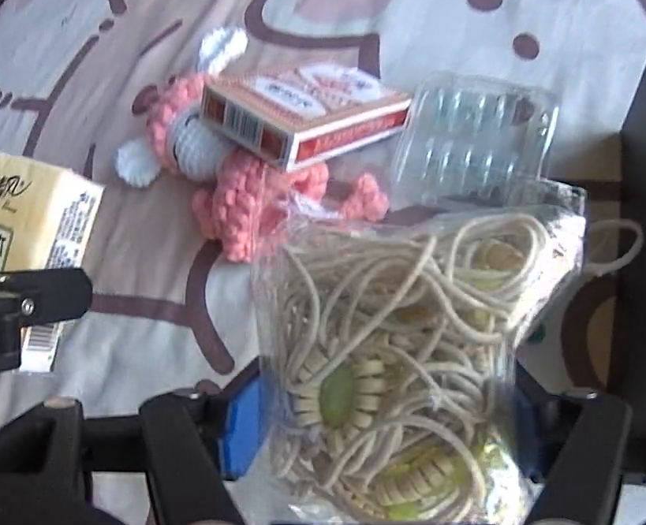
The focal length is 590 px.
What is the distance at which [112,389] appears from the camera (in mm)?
285

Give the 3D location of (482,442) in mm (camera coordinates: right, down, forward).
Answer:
(32, 37, 113)

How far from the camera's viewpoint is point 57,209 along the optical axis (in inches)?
7.47

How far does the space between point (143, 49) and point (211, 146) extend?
0.145m

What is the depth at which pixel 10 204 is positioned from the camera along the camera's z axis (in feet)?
0.631

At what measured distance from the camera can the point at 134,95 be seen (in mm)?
352

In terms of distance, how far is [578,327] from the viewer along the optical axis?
236mm

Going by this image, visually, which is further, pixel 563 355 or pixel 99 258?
pixel 99 258

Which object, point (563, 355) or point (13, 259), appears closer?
point (13, 259)

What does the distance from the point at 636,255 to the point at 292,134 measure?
5.75 inches

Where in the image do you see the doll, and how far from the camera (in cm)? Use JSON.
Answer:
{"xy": [251, 201], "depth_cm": 25.1}

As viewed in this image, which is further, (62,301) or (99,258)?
(99,258)

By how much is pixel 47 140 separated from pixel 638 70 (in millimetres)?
370

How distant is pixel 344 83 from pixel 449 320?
0.622 ft

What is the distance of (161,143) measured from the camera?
283 mm

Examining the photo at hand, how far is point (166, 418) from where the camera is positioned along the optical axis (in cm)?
8.6

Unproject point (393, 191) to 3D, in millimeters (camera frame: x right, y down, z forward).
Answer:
(34, -34, 279)

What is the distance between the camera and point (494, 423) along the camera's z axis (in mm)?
113
